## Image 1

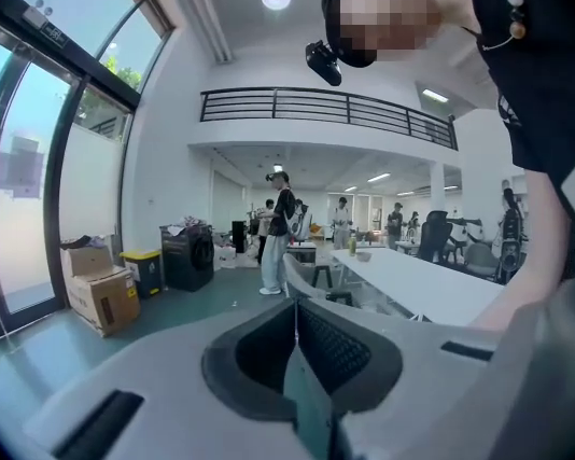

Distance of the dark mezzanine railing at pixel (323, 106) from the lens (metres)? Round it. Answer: 2.6
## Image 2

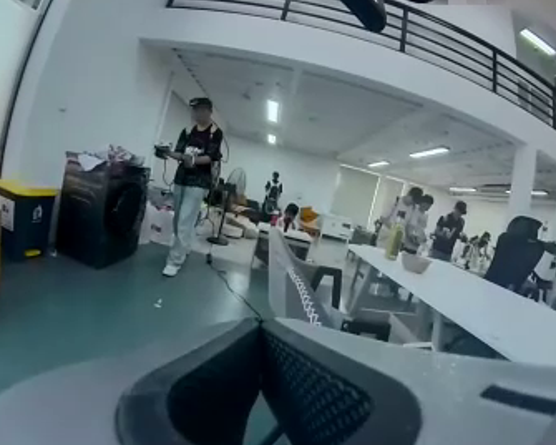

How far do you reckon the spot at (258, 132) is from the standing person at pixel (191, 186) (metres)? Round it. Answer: 3.5
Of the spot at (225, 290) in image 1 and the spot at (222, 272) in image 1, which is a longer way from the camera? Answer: spot at (222, 272) in image 1
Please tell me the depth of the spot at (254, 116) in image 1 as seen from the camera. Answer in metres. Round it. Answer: 2.7
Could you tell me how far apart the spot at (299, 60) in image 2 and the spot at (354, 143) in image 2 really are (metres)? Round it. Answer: 3.1
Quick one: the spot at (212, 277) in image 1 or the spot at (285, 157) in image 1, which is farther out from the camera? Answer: spot at (285, 157) in image 1
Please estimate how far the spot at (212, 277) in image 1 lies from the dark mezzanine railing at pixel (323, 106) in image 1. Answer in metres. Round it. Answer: 3.6
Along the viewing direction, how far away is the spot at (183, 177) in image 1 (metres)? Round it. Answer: 2.6
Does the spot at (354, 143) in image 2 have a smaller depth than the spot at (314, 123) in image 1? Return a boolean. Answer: false
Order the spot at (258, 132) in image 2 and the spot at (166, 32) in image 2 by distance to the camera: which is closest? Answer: spot at (166, 32) in image 2
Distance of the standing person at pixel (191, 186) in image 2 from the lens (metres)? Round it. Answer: 2.1
